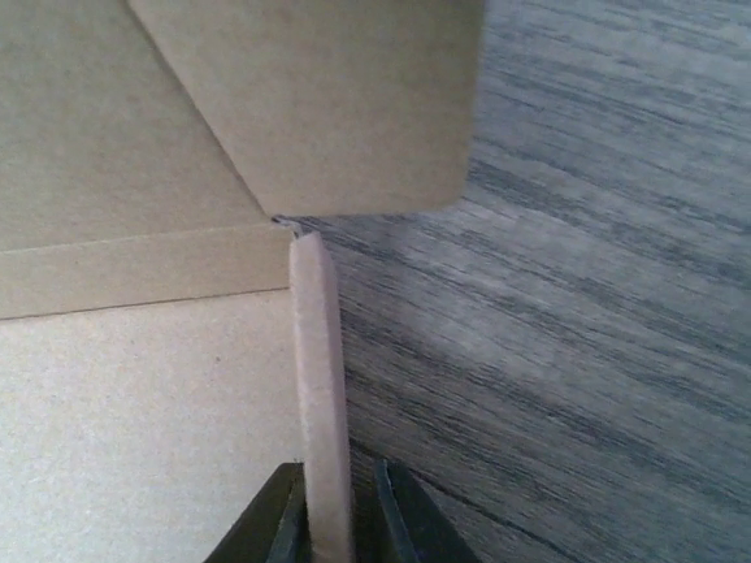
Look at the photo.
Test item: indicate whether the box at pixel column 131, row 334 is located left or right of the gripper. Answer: left
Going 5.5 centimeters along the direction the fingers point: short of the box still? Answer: no
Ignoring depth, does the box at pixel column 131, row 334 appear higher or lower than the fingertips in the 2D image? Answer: higher
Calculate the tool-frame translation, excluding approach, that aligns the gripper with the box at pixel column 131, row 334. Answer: 4.5 centimeters to the left, 2.1 centimeters up
